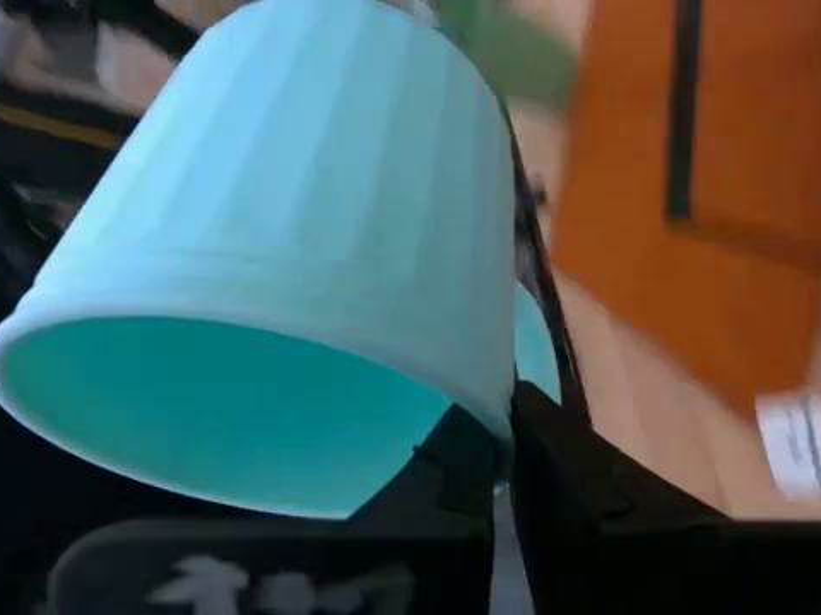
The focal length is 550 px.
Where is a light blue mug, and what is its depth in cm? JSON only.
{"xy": [219, 398], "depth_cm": 13.5}
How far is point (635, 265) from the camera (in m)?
0.410
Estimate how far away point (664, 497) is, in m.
0.061
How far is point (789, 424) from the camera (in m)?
0.313
